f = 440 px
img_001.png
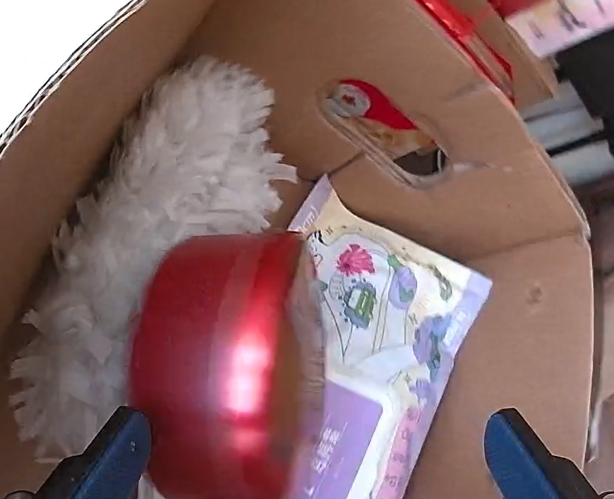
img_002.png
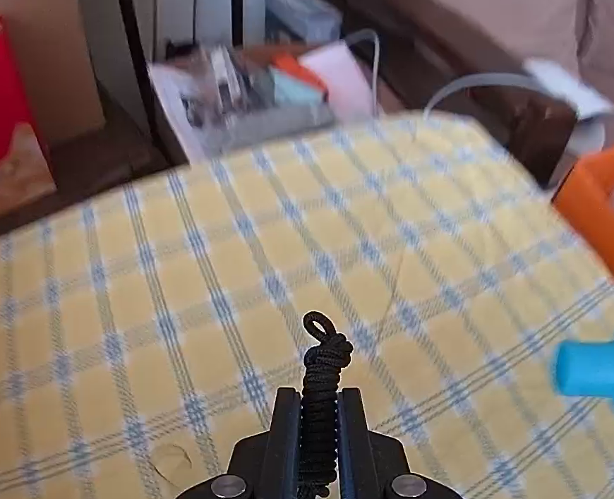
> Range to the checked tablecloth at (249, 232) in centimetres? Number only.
24
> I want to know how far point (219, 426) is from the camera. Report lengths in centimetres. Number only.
18
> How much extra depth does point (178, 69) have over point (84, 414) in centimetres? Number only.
42
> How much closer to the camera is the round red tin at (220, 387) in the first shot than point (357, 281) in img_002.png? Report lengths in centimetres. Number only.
12
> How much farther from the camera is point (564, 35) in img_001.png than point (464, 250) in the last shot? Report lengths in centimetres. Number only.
22
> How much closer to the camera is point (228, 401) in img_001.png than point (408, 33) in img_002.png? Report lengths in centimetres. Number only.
48
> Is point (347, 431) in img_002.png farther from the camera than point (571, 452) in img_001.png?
no
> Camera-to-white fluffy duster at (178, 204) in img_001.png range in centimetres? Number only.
17
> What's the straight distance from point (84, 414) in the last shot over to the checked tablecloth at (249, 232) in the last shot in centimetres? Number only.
13
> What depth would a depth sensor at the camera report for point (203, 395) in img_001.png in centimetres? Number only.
11
